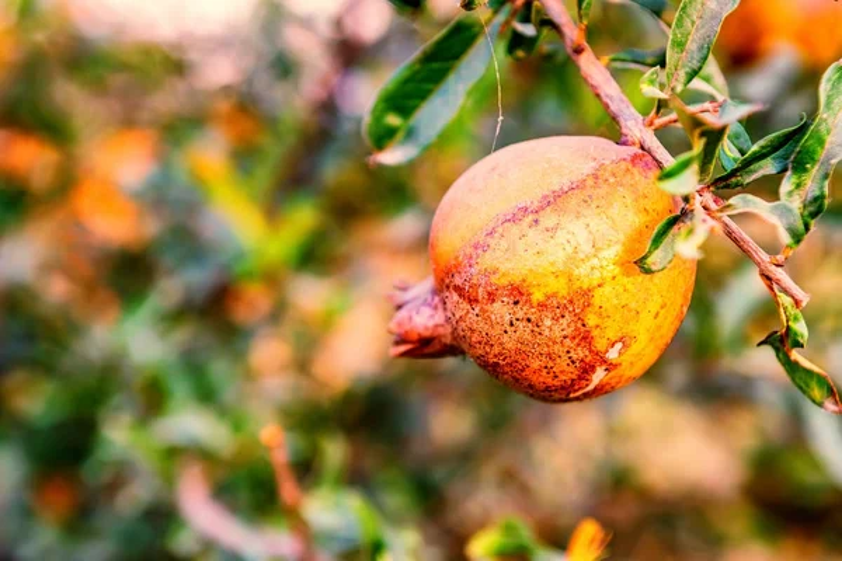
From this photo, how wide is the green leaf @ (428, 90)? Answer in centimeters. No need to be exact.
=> It's about 2 centimeters across.
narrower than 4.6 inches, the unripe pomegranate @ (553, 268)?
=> yes
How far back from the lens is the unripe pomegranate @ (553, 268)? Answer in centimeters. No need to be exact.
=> 31 centimeters.
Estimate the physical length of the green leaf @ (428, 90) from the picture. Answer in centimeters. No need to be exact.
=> around 6 centimeters
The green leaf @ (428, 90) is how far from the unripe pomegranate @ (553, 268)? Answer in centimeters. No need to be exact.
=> Approximately 11 centimeters.
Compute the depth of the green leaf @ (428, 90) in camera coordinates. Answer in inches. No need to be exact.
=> Estimated at 15 inches.
